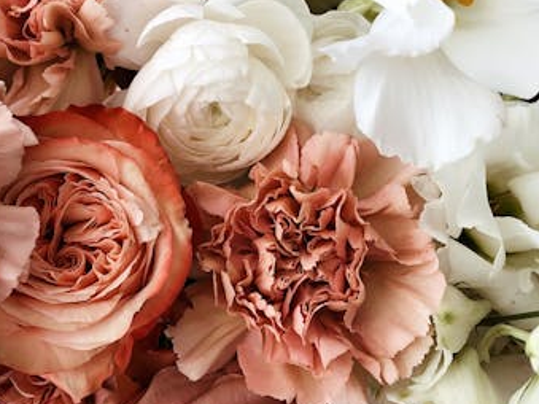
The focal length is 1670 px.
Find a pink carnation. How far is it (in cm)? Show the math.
Position in the image: (314, 274)
Opposite edges: (272, 395), (361, 143)
Size in the image = sqrt((361 - 272)^2 + (395 - 143)^2) = 267 px
True size: about 6.8 cm
Distance = focal length * true size / size in the image = 1670 * 6.8 / 267 = 42.5 cm
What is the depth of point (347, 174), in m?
0.426
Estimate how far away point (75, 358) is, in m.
0.413
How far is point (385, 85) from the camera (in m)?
0.402
